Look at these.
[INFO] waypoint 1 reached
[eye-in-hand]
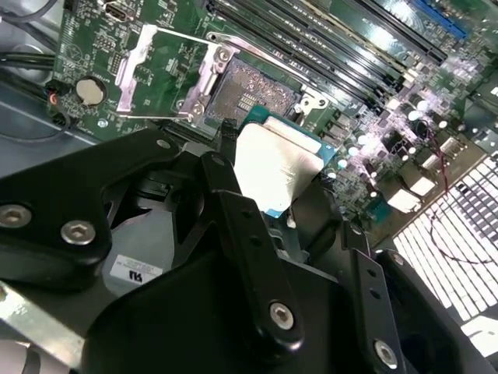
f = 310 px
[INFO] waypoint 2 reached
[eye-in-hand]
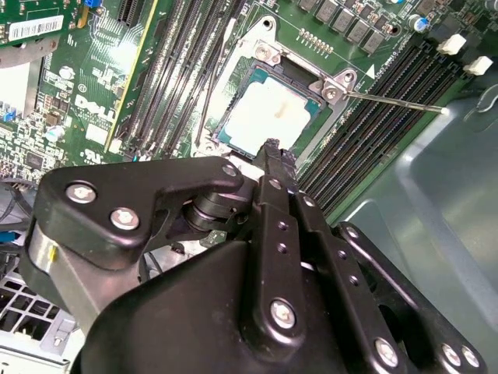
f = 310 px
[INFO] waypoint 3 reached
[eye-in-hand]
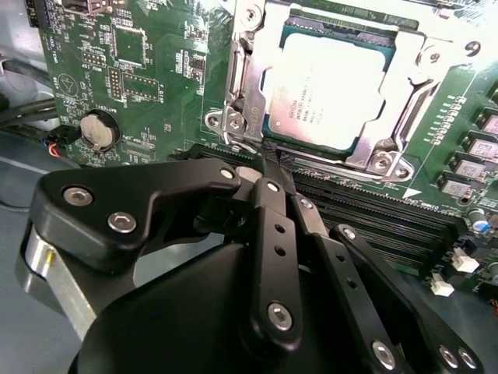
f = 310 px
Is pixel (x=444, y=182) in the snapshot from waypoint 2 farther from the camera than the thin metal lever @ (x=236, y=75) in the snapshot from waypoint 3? yes
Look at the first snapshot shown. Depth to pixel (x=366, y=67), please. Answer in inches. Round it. 9 in
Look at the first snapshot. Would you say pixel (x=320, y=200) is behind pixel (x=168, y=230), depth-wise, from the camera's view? no
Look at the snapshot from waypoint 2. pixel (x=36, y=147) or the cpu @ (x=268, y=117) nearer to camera the cpu @ (x=268, y=117)
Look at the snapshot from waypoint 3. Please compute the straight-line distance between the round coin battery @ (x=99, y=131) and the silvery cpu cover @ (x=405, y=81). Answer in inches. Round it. 6 in
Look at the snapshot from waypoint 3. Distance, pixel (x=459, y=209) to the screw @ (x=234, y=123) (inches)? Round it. 5 in
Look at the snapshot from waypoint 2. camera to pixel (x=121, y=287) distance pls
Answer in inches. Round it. 3 in
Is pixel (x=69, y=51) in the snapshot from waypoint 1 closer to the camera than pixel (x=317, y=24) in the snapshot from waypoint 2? no
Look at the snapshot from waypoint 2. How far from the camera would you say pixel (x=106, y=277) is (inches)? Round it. 3 in
